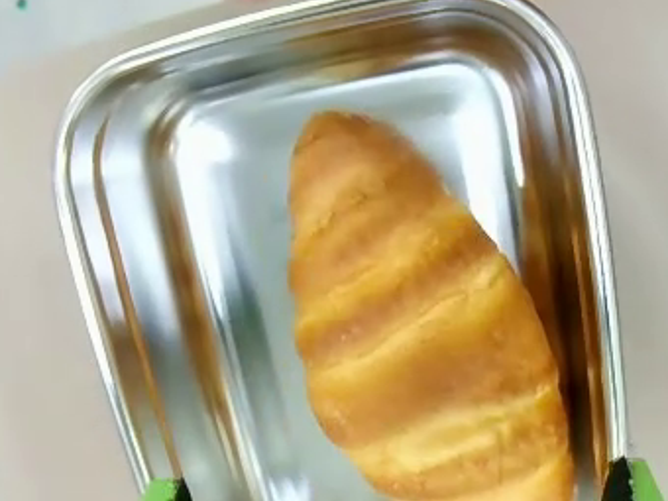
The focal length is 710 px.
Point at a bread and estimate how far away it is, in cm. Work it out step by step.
Location: (419, 338)
Edges: (299, 355), (541, 323)
Span in the image = √((541 - 299)² + (355 - 323)²) = 244 px
Actual span ≈ 6.3 cm
Distance from the camera = focal length · actual span / span in the image = 710 · 6.3 / 244 = 18.3 cm
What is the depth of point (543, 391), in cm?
17.5
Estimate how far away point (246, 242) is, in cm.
22.0
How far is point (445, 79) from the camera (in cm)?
19.5
